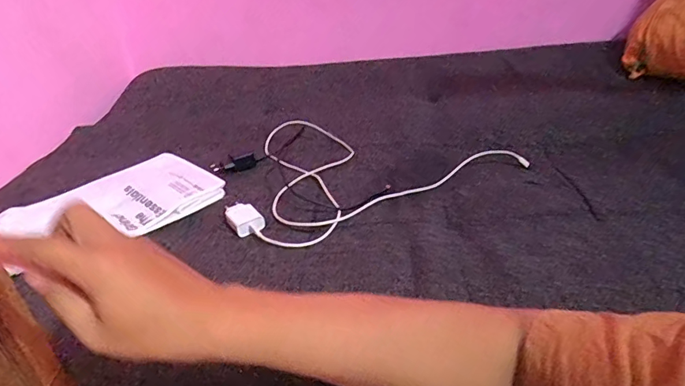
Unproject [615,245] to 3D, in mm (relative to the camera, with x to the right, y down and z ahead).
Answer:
(360, 70, 597)

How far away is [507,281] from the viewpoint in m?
0.545

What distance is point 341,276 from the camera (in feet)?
1.939

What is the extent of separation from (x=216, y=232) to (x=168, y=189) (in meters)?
0.143

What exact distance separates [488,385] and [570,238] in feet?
1.229

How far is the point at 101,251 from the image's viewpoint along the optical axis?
0.295 metres

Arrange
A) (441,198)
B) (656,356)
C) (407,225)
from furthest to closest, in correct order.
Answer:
1. (441,198)
2. (407,225)
3. (656,356)

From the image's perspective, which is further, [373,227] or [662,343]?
[373,227]

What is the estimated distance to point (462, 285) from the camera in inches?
22.07

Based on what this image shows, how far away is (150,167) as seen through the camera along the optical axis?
33.24 inches

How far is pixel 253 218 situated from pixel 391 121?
1.785ft

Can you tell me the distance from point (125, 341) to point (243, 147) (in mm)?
867

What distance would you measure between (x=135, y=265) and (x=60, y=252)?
0.045m

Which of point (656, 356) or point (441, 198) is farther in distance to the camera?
point (441, 198)

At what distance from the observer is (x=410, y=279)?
1.884 feet

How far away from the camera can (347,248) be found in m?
0.633

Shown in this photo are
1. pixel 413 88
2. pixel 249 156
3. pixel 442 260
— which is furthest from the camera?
pixel 413 88

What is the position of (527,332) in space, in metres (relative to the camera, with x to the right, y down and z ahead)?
(0.138, 0.104, 0.337)

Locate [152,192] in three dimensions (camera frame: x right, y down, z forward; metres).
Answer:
(-0.320, 0.000, 0.762)

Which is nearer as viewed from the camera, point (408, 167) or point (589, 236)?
point (589, 236)

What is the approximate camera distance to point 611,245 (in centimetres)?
59.8

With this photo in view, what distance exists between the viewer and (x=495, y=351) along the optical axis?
33.0cm

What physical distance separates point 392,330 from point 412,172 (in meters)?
0.811
